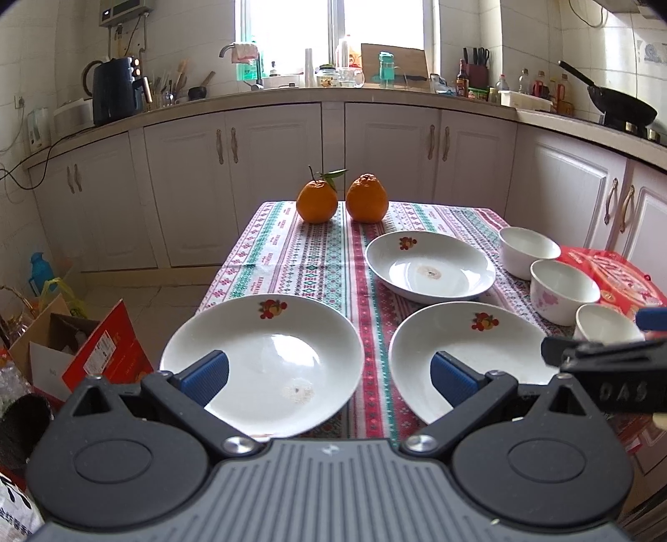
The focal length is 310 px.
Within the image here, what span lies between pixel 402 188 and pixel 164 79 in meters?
1.385

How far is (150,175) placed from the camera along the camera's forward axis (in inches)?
43.98

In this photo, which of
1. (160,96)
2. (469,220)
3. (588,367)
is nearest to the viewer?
(588,367)

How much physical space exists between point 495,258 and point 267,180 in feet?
3.111

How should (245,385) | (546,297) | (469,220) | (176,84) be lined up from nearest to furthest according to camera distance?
(245,385)
(546,297)
(469,220)
(176,84)

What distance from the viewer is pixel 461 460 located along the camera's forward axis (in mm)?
51

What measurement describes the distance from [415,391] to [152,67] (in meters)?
1.925

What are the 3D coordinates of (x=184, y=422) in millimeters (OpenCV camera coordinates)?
(-37, 36, 67)

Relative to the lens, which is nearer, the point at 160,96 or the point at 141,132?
the point at 141,132

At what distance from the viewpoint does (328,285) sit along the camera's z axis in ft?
1.346

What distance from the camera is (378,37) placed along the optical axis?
4.307ft

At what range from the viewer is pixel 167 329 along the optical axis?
1170 millimetres

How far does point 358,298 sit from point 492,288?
197 millimetres

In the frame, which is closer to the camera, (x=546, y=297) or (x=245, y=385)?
(x=245, y=385)

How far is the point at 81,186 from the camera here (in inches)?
42.89

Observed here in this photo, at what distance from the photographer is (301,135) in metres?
1.087

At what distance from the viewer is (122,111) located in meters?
0.973

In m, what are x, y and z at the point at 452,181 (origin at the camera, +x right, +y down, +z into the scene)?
(0.516, -0.415, 1.194)

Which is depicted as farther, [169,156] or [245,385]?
[169,156]

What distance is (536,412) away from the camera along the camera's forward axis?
66 mm

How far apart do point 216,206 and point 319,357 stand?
111.1 cm

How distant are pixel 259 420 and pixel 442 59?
1827mm

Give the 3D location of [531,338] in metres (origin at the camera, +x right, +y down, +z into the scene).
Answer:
(0.211, 0.061, 0.273)
